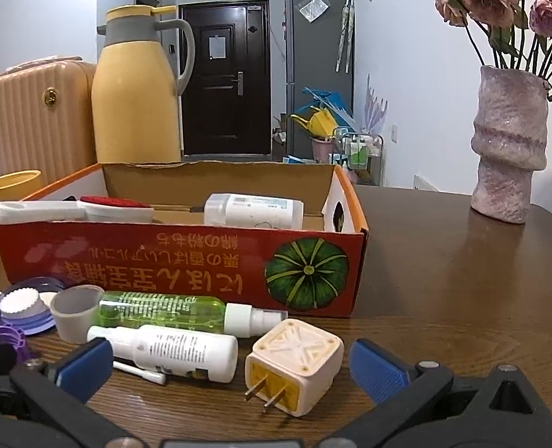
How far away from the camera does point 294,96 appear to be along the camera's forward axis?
2.903 metres

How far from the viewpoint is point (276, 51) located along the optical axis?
426.2 cm

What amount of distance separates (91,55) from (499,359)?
9.778 ft

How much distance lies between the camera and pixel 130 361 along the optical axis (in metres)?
0.203

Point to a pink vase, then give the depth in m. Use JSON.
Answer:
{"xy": [508, 147], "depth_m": 0.461}

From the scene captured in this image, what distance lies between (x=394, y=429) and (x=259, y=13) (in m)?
4.891

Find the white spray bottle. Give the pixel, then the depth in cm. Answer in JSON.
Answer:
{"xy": [178, 352], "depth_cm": 19.1}

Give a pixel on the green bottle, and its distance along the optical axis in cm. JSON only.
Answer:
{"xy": [178, 309], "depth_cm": 22.1}

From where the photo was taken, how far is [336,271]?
0.251m

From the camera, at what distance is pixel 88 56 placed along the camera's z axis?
7.652 ft

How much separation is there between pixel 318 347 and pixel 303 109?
279.9 cm

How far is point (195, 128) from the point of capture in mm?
4636

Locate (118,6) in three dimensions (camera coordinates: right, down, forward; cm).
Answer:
(-130.1, -196.4, 256.6)

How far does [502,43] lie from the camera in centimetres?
40.4

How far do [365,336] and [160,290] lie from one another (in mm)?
160

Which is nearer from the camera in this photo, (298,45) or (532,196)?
(532,196)

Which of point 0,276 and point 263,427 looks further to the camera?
point 0,276

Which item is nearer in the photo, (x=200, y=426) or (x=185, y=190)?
(x=200, y=426)

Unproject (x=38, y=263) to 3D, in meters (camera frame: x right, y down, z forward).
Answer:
(-0.207, 0.031, 0.270)

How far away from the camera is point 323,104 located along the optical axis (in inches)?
102.68

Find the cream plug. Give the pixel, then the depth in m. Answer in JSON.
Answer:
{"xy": [293, 367], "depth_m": 0.173}
